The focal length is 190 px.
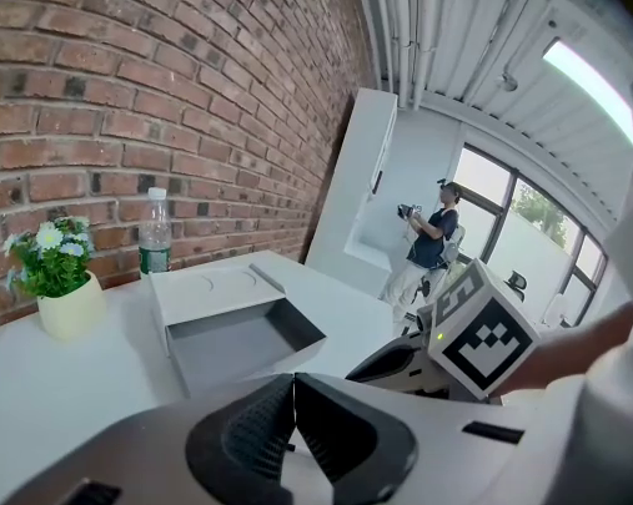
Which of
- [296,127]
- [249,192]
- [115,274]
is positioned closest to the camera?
[115,274]

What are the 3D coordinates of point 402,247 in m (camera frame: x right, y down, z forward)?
(1.070, -0.077, 2.305)

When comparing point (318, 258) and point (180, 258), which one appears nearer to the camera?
point (180, 258)

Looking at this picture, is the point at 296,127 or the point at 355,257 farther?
the point at 355,257

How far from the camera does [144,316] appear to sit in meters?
0.239

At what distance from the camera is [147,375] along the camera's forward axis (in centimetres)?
15.2

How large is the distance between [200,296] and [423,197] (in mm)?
2518

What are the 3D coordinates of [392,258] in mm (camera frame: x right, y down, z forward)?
(962, 65, 2353)

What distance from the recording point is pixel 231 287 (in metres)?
0.312

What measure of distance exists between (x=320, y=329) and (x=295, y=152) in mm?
791

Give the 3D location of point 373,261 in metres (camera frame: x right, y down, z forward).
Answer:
(0.419, 0.059, 1.370)

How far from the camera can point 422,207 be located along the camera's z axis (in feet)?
7.155

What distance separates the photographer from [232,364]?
224 mm

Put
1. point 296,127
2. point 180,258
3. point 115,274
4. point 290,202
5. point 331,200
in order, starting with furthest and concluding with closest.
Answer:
point 331,200, point 290,202, point 296,127, point 180,258, point 115,274

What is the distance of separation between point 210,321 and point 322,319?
0.272 meters

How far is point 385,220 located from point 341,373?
7.348 ft

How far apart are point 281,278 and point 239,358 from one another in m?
0.363

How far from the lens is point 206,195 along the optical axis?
0.457 meters

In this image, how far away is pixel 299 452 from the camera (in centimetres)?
14.6

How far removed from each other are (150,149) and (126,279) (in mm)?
291

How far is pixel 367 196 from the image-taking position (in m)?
1.382

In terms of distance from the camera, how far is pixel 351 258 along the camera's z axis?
1303 mm

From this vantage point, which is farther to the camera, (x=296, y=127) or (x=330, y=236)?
(x=330, y=236)
